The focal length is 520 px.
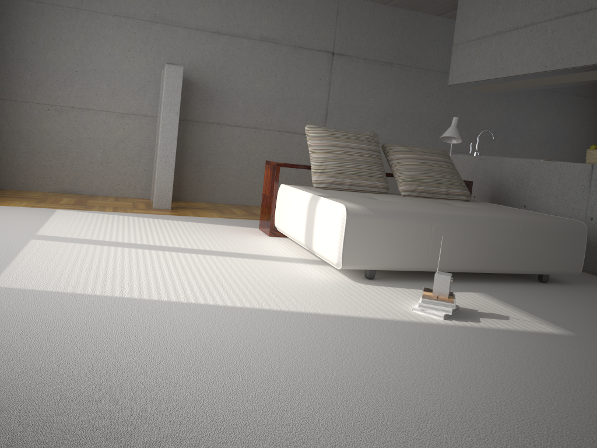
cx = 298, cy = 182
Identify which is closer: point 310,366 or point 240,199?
point 310,366

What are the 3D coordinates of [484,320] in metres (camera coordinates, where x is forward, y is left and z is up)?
(2.94, -1.06, -0.79)

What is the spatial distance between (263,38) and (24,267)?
4.97 metres

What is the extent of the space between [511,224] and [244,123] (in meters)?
4.23

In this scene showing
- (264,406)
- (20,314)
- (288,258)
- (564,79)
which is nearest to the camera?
(264,406)

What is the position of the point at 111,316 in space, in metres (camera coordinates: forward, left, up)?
(2.39, 0.87, -0.62)

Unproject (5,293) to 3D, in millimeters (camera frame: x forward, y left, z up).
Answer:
(2556, 1453, -547)

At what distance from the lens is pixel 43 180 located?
6.46 metres

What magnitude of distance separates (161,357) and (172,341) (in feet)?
0.56

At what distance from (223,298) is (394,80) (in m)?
5.82

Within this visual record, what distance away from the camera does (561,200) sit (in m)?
5.17

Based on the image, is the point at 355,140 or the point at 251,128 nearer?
the point at 355,140

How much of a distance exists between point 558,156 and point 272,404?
28.6 feet

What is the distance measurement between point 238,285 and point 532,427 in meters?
1.81

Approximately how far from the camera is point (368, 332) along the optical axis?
254 centimetres

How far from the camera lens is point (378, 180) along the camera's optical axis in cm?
492

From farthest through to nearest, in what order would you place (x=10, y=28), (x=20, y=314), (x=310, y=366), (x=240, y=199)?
1. (x=240, y=199)
2. (x=10, y=28)
3. (x=20, y=314)
4. (x=310, y=366)

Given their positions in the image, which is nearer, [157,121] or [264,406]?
[264,406]

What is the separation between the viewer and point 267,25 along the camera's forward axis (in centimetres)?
718

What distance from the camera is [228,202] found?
7.23 m

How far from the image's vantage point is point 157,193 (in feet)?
19.6

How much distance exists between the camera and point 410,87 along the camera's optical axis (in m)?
7.97

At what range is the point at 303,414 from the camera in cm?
168
